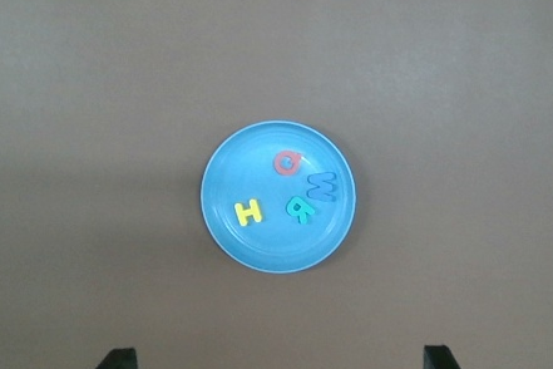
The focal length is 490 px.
What's the camera's distance to the blue plate at x=279, y=186? Roughly is fine.

roughly 64 centimetres

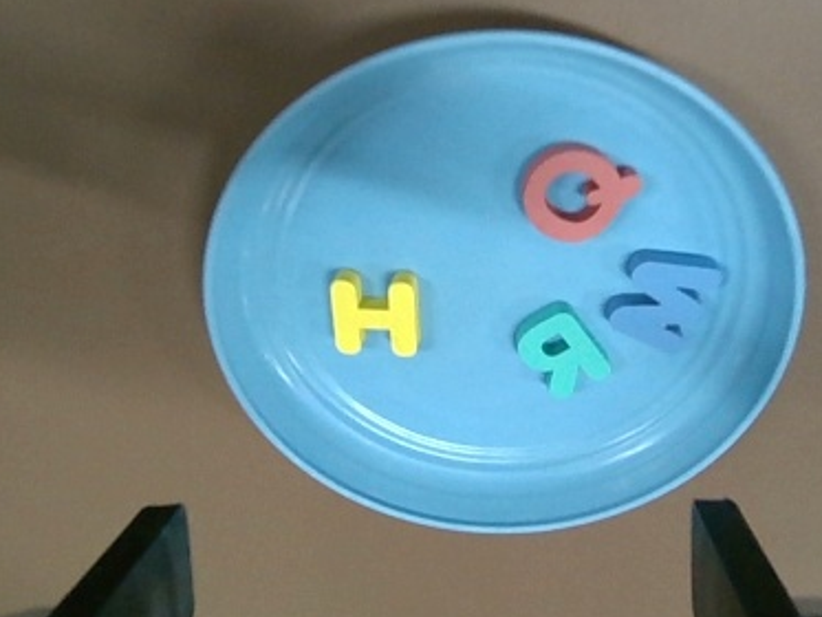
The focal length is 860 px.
What's the camera's distance to the blue plate at x=388, y=175? Roughly is fine.

roughly 28 centimetres

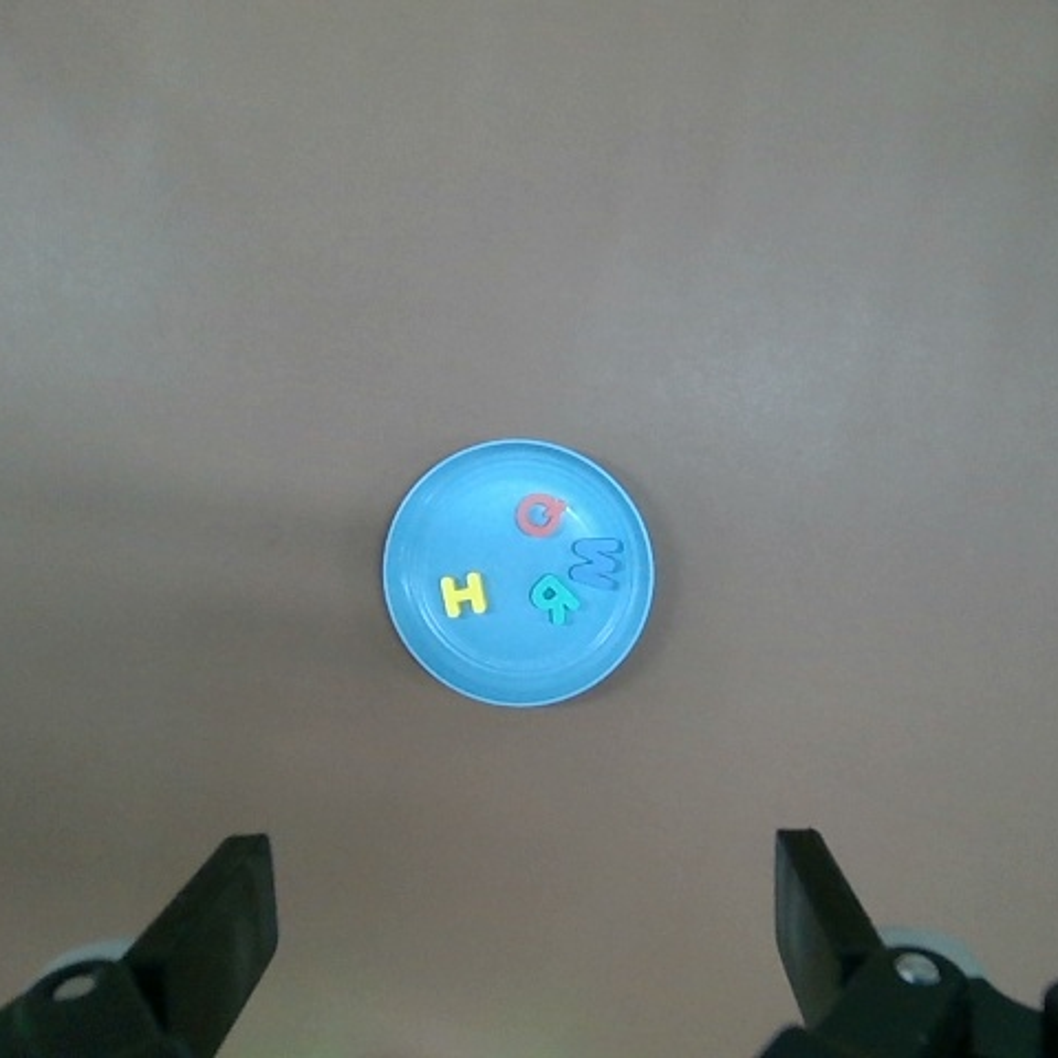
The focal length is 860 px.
What's the camera's distance to the blue plate at x=516, y=567? Roughly is fine.

roughly 64 centimetres

